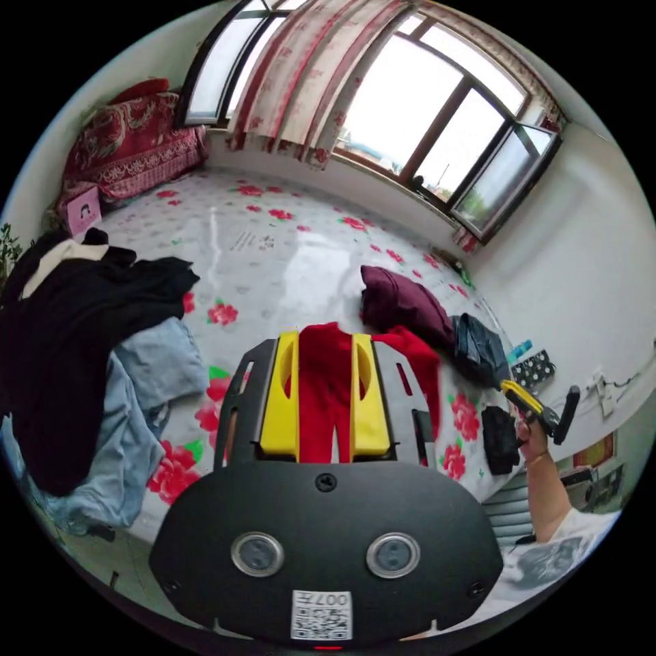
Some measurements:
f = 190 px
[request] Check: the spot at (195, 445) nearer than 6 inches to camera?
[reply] no
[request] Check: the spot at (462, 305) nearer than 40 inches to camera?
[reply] no
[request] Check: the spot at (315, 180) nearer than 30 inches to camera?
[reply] no
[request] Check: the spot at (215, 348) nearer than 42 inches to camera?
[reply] yes
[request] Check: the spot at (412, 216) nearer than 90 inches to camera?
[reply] yes
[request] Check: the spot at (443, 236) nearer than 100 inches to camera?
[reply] yes
